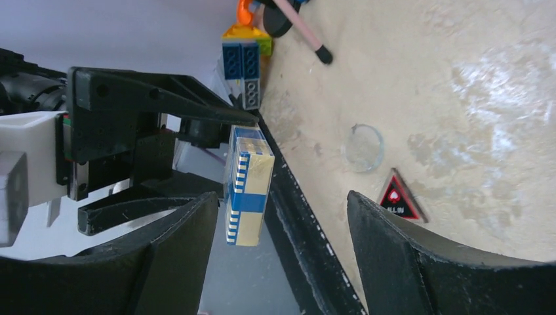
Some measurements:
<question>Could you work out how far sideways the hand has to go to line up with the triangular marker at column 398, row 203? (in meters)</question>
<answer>Right 0.133 m</answer>
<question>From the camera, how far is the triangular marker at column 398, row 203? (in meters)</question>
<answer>~0.322 m</answer>
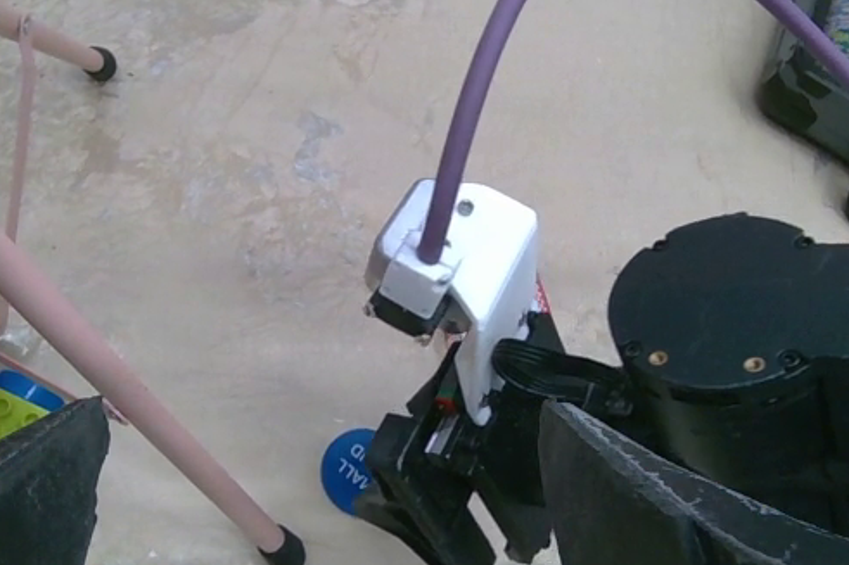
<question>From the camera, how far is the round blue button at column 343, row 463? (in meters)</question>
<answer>~0.411 m</answer>
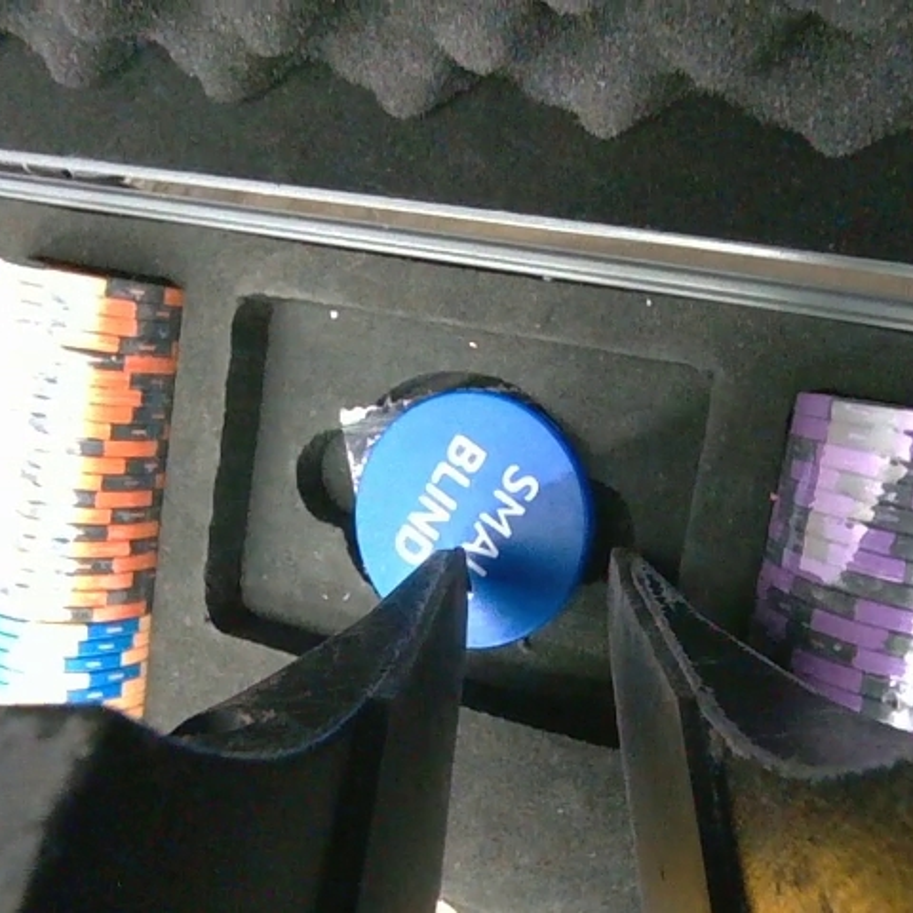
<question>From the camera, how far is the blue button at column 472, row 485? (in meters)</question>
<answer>~0.152 m</answer>
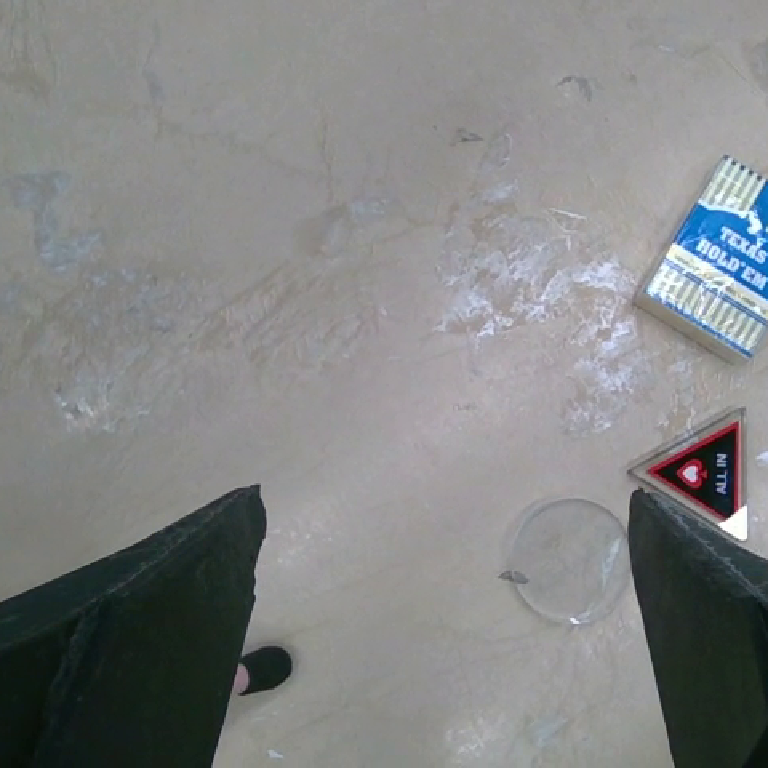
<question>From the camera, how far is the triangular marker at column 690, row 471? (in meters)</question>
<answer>~0.359 m</answer>
